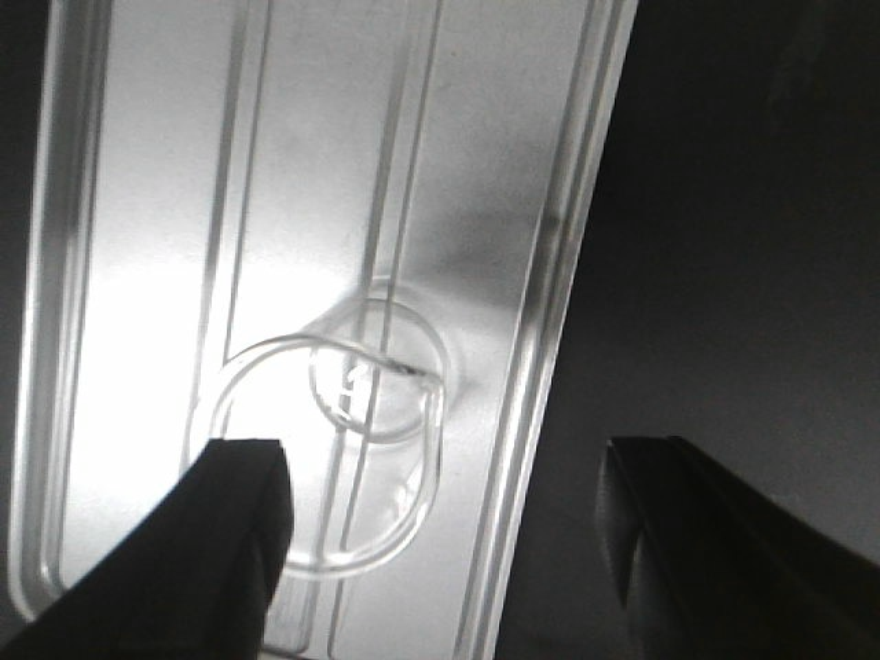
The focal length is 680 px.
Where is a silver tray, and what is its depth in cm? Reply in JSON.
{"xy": [362, 175], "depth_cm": 18.6}
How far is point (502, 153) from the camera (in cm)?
18.1
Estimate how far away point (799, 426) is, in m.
0.18
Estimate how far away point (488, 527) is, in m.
0.19
